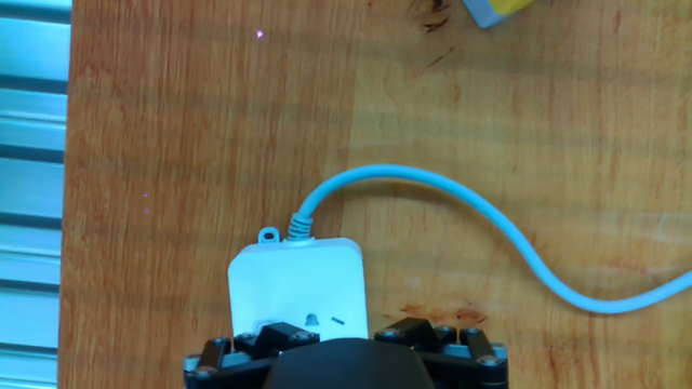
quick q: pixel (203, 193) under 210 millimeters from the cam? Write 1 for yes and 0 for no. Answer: 0
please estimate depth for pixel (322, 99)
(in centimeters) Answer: 28.4 centimeters.
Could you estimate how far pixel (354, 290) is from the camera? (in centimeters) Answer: 26.8 centimeters.
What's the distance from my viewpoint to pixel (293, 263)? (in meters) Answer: 0.266 meters.
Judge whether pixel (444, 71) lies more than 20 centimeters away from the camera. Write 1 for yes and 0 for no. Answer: 1
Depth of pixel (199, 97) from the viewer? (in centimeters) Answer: 28.4 centimeters.
